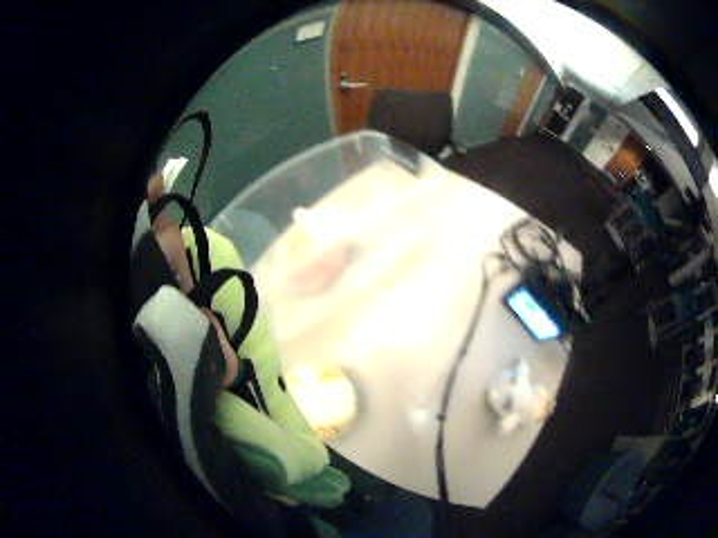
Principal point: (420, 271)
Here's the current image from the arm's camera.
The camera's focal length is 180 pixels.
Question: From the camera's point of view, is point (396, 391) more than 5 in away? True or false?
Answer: true

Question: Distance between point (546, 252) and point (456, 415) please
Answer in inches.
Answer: 19.0 in

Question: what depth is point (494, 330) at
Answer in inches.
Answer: 14.1 in

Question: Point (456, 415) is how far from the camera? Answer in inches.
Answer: 10.7 in

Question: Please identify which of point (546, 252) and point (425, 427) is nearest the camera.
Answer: point (425, 427)

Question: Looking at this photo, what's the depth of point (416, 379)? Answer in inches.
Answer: 12.2 in

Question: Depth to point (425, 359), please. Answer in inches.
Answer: 12.9 in

